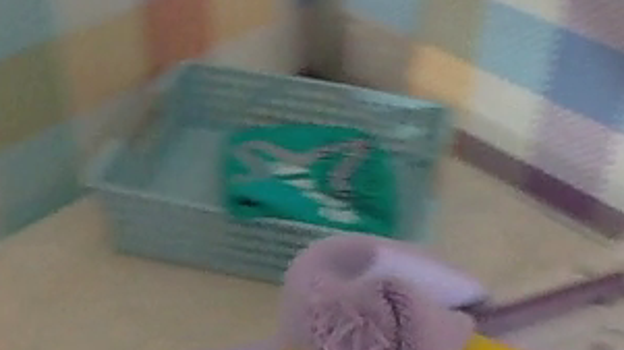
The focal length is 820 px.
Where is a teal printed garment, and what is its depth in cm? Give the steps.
Location: (314, 172)
Edges: (224, 164), (395, 185)
Apparent size = sqrt((395 - 224)**2 + (185 - 164)**2) = 172 px
Real size ~ 16.7 cm
Distance = focal length * real size / apparent size = 820 * 16.7 / 172 = 79.6 cm
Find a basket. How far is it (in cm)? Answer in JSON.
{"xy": [148, 212], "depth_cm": 67.7}
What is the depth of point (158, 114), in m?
0.801
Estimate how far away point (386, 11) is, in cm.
95.5
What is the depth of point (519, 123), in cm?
89.3
